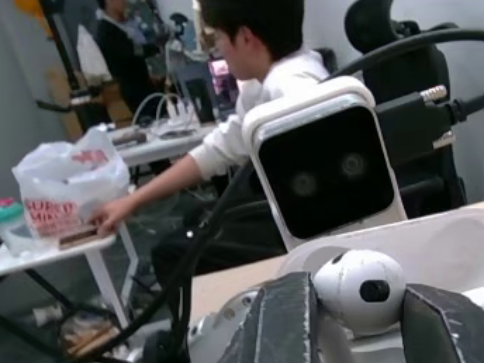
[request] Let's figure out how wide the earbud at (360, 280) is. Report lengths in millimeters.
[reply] 15 mm
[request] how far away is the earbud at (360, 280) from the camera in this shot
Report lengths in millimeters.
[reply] 98 mm
